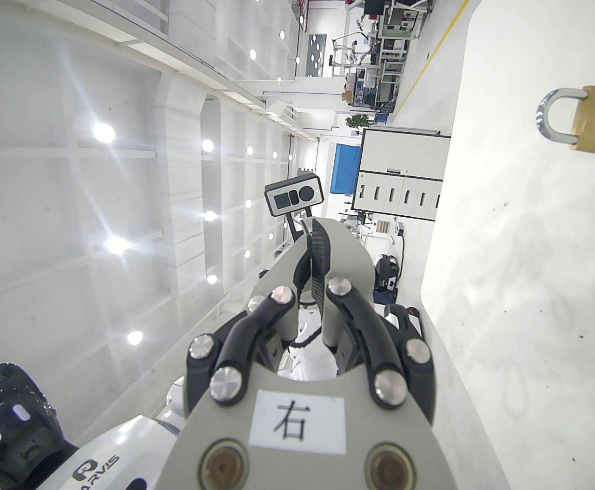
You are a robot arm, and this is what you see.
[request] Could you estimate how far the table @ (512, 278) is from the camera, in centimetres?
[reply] It's roughly 23 centimetres from the lens.
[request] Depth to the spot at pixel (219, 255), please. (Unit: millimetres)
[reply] About 4462 millimetres.
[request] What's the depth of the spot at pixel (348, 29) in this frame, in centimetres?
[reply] Somewhere near 500 centimetres.
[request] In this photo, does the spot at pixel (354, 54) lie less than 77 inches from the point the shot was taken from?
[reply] No.
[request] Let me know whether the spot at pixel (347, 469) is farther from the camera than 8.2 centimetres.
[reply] No.
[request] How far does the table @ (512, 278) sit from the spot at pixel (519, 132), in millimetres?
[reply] It comes to 168 millimetres.
